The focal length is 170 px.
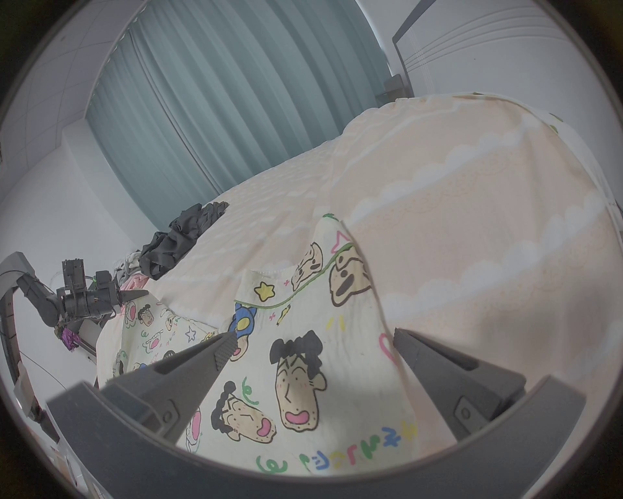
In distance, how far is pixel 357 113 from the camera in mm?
1024

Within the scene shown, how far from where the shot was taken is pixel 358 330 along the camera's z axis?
0.096 meters

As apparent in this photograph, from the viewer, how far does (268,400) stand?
9.6 cm

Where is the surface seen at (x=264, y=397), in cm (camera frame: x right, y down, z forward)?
(-3.5, 11.1, 9.9)

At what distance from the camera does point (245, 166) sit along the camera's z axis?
1.316 meters

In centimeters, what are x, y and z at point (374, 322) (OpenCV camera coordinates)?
(3.9, 4.4, 9.5)

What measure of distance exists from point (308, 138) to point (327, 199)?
1175mm

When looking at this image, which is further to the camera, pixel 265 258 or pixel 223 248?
pixel 223 248

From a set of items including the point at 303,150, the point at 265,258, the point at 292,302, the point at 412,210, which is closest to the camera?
the point at 412,210

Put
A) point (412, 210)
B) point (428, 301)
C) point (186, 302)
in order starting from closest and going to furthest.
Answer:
point (428, 301), point (412, 210), point (186, 302)

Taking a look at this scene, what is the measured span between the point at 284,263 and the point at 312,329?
107 mm

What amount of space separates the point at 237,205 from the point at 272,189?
7.64 inches

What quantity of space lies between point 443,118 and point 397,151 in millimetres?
63

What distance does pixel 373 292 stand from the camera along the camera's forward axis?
0.343 feet

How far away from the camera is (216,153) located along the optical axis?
1.253m

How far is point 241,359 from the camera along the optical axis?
0.134 m

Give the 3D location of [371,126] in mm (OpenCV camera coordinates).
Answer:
(86, -176, 200)

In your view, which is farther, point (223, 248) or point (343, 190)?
point (223, 248)

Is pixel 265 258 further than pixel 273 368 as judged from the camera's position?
Yes

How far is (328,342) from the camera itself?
101 millimetres

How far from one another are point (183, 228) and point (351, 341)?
0.745 meters

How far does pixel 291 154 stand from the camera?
3.985 ft

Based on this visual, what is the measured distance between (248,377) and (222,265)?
0.230 meters
